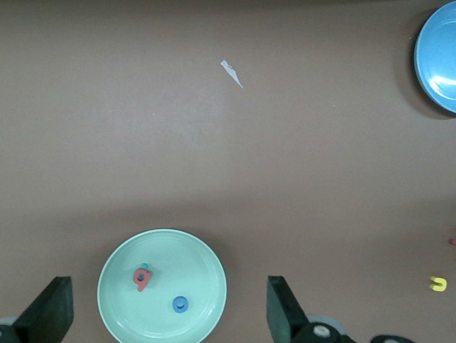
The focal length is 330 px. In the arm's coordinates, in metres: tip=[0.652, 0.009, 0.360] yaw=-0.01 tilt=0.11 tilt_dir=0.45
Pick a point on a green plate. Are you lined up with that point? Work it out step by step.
Green plate: at (146, 321)
Spot straight below the gripper: (162, 188)
Offset right in the image ≈ -0.032 m
Offset up in the image ≈ -0.210 m
Image right, in the arm's axes = (cos(yaw), sin(yaw)) = (cos(-0.01), sin(-0.01)) = (1.000, -0.010)
Image up, in the arm's axes = (-sin(yaw), cos(yaw)) = (0.010, 1.000)
Move = offset right × image right + offset up × image up = -0.032 × (1.000, -0.010) + (-0.210) × (0.010, 1.000) = (-0.034, -0.210) m
Target = tip + move = (0.652, 0.009) + (-0.034, -0.210) = (0.618, -0.201) m
Distance to move = √((-0.034)² + (-0.210)²) = 0.213 m
Lined up (within 0.02 m)? 0.213 ≥ 0.02, so no
